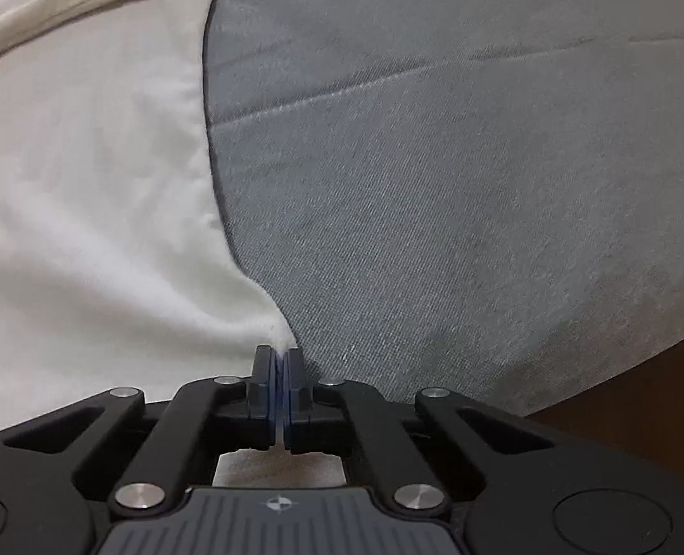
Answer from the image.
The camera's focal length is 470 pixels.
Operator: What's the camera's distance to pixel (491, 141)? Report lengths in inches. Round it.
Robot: about 9 inches
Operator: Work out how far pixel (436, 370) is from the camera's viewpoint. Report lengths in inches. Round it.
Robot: about 7 inches
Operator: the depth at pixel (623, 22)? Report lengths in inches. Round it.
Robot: about 11 inches
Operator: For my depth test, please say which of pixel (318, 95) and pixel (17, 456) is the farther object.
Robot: pixel (318, 95)
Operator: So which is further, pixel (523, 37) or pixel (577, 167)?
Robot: pixel (523, 37)
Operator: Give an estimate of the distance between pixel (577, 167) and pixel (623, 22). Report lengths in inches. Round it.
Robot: about 7 inches
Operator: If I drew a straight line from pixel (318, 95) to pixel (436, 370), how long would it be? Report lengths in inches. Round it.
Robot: about 6 inches
